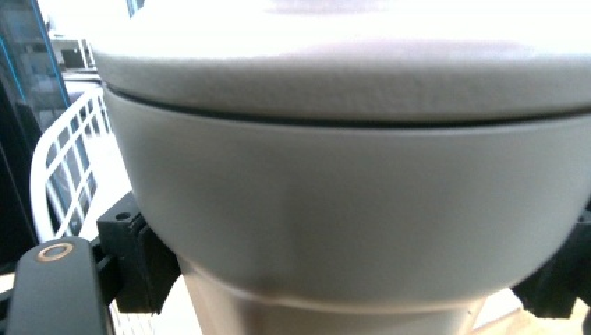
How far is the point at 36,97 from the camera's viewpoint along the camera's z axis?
1177mm

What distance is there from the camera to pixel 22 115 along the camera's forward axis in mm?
1046

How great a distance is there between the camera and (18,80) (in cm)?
106.9

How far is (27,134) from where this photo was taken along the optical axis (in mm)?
1060

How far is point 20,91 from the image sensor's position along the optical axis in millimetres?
1064

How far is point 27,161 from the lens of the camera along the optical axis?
3.455ft

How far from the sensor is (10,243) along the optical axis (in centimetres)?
105.2

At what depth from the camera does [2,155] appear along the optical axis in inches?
37.73
